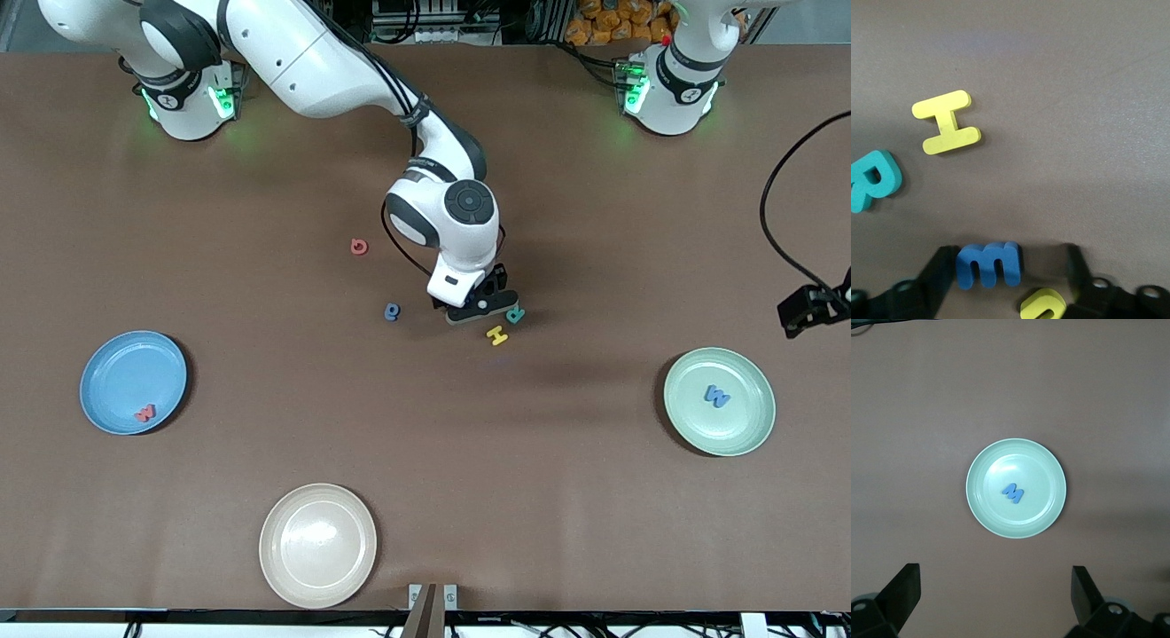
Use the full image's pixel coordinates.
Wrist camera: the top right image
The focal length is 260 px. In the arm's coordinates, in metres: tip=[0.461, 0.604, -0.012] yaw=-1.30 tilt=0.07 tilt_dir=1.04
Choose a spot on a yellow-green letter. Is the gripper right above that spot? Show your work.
Yellow-green letter: at (1044, 306)
Going straight down, the gripper lands at: (1009, 254)
Gap right in the picture ≈ 0.021 m
Gap up in the picture ≈ -0.022 m
Picture right, in the arm's axes = (cos(yaw), sin(yaw)) = (cos(-1.30), sin(-1.30)) = (0.267, -0.964)
Picture up, in the arm's axes = (-sin(yaw), cos(yaw)) = (0.964, 0.267)
Move = gap right × picture right + gap up × picture up = 0.021 × (0.267, -0.964) + (-0.022) × (0.964, 0.267) = (-0.016, -0.026) m
Target = tip + move = (0.461, 0.604) + (-0.016, -0.026) = (0.445, 0.578) m
Length of the move = √((-0.016)² + (-0.026)²) = 0.031 m
Lined up (within 0.02 m)? 0.031 ≥ 0.02, so no
